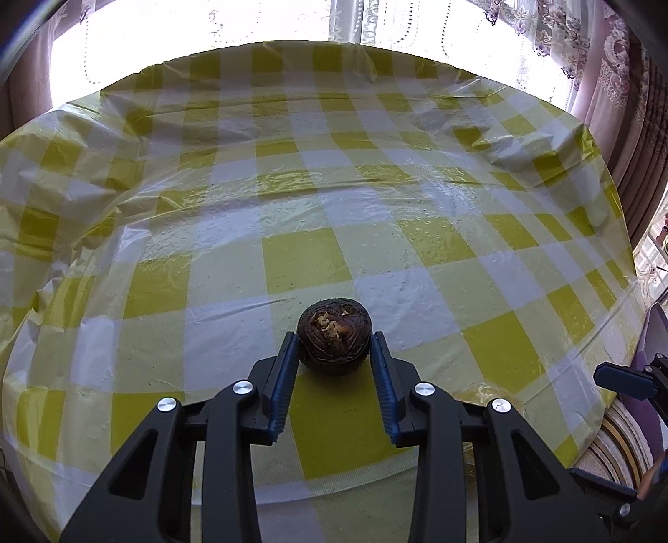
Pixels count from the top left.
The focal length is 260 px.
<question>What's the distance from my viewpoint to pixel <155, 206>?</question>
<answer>Around 21.3 cm.</answer>
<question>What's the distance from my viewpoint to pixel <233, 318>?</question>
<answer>Around 14.7 cm.</answer>
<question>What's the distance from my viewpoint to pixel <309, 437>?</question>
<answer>Around 10.7 cm.</answer>
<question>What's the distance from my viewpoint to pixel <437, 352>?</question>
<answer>Around 14.0 cm.</answer>
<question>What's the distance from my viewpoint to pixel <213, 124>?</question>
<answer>Around 31.0 cm.</answer>
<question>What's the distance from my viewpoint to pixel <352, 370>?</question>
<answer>Around 11.9 cm.</answer>
